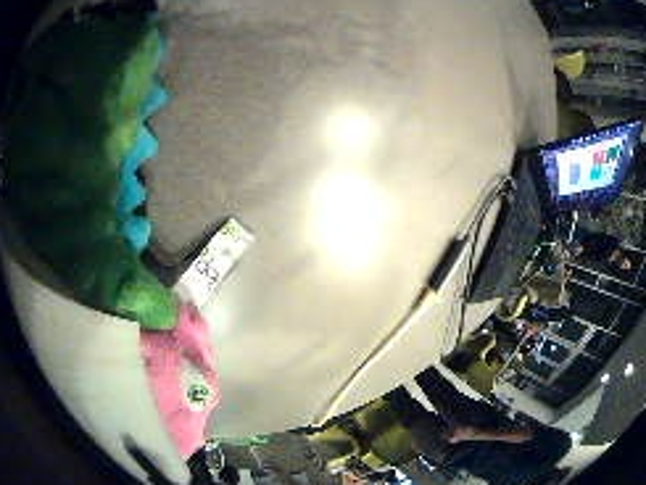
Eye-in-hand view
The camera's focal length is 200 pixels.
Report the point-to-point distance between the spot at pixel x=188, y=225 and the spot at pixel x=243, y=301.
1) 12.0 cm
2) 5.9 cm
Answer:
2)
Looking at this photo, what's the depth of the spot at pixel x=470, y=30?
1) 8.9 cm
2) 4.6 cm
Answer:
1)
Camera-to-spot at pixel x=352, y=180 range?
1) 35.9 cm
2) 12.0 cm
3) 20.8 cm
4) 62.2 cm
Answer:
2)
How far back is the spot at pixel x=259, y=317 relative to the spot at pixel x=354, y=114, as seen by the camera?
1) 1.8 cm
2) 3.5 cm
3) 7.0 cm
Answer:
2)
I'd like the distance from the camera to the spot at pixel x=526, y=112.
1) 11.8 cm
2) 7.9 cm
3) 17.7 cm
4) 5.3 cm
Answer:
3)
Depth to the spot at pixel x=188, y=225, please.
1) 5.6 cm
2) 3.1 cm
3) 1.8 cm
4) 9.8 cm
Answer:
4)
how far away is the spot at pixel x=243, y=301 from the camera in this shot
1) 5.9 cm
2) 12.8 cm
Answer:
2)
